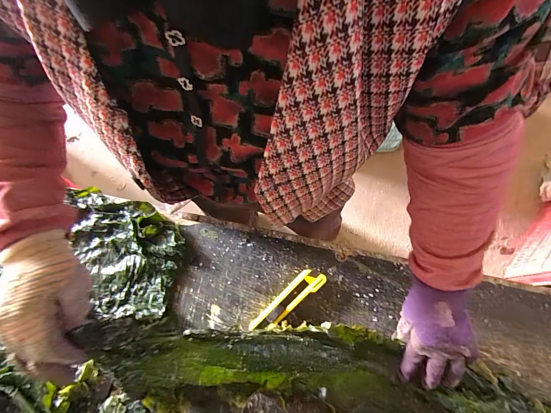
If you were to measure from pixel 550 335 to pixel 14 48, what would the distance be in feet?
2.521

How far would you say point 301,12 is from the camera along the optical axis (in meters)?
0.155

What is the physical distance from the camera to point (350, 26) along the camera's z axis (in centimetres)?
15.7

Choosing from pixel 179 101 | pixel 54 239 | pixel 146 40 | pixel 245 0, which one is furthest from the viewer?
pixel 54 239

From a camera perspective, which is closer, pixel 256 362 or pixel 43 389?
pixel 256 362

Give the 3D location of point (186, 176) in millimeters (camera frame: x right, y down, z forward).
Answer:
(-107, -36, 346)

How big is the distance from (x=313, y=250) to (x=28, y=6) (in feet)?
1.520

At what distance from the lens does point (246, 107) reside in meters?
0.221

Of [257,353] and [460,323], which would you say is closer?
[257,353]

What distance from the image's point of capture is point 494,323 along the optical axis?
0.479m

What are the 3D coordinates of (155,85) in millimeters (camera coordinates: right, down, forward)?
(-92, -93, 219)

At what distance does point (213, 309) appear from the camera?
0.491m

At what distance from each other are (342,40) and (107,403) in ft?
1.821

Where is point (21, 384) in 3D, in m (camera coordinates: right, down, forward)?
(-0.385, 0.268, 0.434)

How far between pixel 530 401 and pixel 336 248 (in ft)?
1.090

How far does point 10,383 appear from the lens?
436mm

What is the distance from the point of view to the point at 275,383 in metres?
0.434

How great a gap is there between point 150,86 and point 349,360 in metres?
0.414

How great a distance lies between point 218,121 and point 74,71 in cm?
10.2

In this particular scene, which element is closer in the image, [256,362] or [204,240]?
[256,362]

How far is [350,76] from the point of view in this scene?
17.8 cm

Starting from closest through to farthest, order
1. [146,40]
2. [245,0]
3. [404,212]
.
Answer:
[245,0], [146,40], [404,212]

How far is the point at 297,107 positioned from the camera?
191 millimetres
